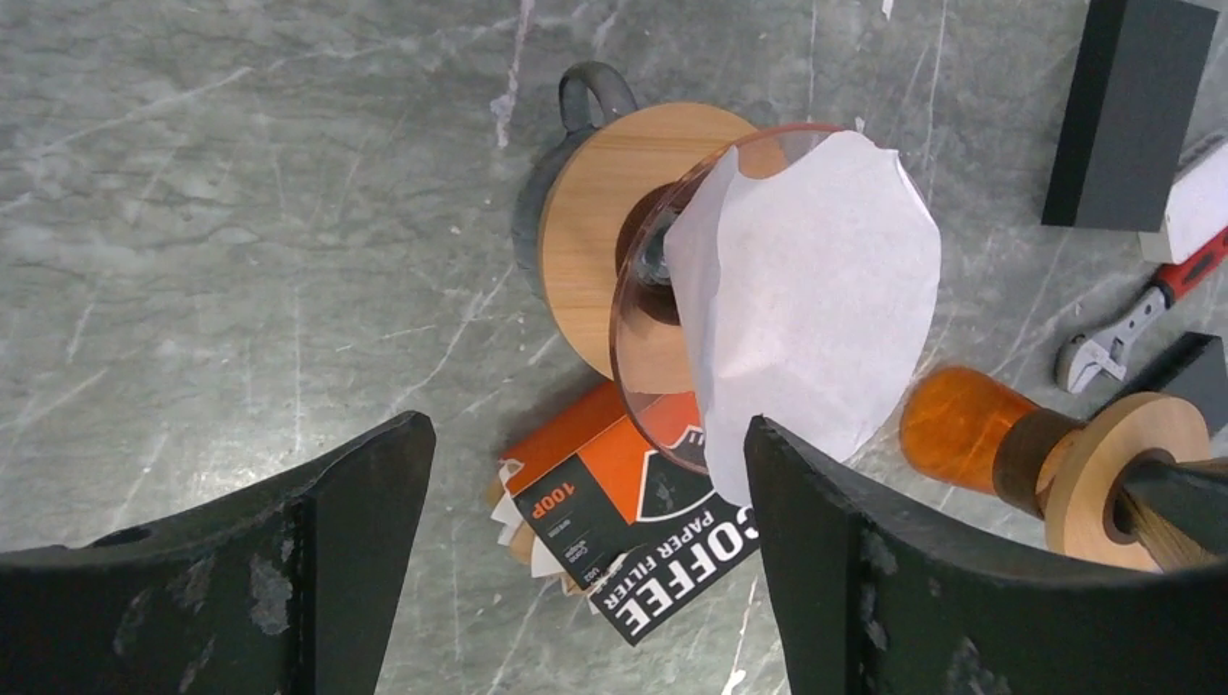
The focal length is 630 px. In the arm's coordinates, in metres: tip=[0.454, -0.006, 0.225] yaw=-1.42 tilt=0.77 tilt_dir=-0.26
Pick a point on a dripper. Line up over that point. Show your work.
Dripper: pixel (598, 217)
Where the gripper would land: (462, 309)
Error right in the image ~ 0.039 m
Error up in the image ~ 0.049 m
Image right, in the arm's axes = (cos(yaw), sin(yaw)) = (cos(-1.42), sin(-1.42)) = (0.150, -0.989)
Image up, in the arm's axes = (-sin(yaw), cos(yaw)) = (0.989, 0.150)
Move = error right * image right + error up * image up = 0.039 * (0.150, -0.989) + 0.049 * (0.989, 0.150) = (0.054, -0.031) m
Goal = tip + move = (0.454, -0.006) + (0.054, -0.031) = (0.508, -0.037) m
Length of the move = sqrt(0.054**2 + (-0.031)**2) = 0.062 m
Lined up before moving (within 0.02 m)? 0.062 >= 0.02, so no
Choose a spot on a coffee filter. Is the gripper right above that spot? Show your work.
Coffee filter: pixel (810, 290)
Where the gripper would land: (462, 309)
Error right in the image ~ 0.068 m
Error up in the image ~ 0.029 m
Image right, in the arm's axes = (cos(yaw), sin(yaw)) = (cos(-1.42), sin(-1.42)) = (0.150, -0.989)
Image up, in the arm's axes = (-sin(yaw), cos(yaw)) = (0.989, 0.150)
Move = error right * image right + error up * image up = 0.068 * (0.150, -0.989) + 0.029 * (0.989, 0.150) = (0.039, -0.063) m
Goal = tip + move = (0.454, -0.006) + (0.039, -0.063) = (0.493, -0.069) m
Length of the move = sqrt(0.039**2 + (-0.063)**2) = 0.074 m
Lined up (within 0.02 m)? 0.074 >= 0.02, so no
